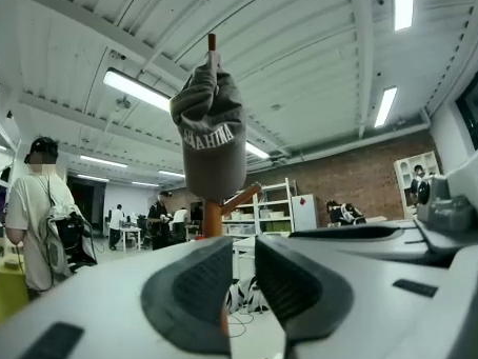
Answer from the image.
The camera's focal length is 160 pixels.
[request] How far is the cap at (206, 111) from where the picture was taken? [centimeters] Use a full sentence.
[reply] The z-distance from the camera to the cap at (206, 111) is 21.9 cm.
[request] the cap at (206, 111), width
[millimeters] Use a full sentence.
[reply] The width across the cap at (206, 111) works out to 100 mm.
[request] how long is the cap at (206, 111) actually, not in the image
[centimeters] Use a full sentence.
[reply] A ruler laid along the cap at (206, 111) would read about 21.1 cm.
